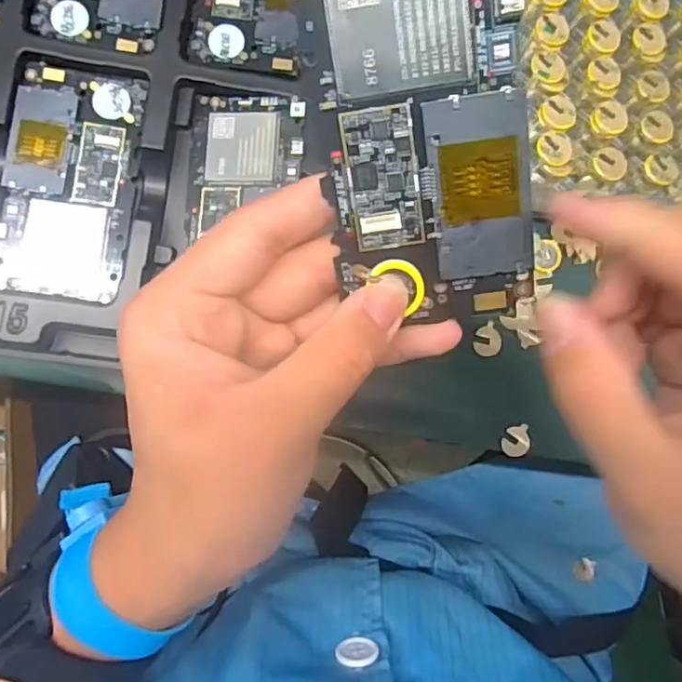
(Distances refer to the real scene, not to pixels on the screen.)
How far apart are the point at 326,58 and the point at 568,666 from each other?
504 millimetres

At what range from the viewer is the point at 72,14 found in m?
0.34

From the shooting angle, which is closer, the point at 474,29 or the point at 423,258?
the point at 474,29

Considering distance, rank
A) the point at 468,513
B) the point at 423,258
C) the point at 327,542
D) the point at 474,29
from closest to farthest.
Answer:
the point at 474,29
the point at 423,258
the point at 327,542
the point at 468,513

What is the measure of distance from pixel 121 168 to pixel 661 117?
1.016 feet

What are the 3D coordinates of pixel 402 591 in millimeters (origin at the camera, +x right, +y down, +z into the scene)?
(34, 137, 328)

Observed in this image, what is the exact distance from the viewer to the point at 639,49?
0.34 metres

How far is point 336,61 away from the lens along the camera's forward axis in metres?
0.18

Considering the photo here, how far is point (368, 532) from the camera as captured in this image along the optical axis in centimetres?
44.5

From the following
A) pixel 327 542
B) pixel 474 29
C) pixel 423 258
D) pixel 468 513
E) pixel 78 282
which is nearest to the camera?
pixel 474 29

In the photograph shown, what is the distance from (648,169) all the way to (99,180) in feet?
1.02

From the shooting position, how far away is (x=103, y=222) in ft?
1.11

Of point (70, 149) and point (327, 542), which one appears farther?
point (327, 542)

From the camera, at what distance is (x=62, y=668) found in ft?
0.75

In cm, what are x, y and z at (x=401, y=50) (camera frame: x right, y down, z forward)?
(1.8, -8.7, 17.9)

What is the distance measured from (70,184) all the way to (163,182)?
0.162 ft

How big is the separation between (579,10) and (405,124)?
236mm

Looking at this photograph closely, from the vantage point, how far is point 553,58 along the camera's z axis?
1.094 feet

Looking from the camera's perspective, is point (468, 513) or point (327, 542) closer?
point (327, 542)

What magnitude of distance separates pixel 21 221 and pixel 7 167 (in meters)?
0.03

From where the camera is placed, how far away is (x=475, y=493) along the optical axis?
1.692 ft

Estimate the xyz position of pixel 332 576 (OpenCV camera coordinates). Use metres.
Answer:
(-0.004, 0.131, 0.333)

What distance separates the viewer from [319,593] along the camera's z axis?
31.6 centimetres
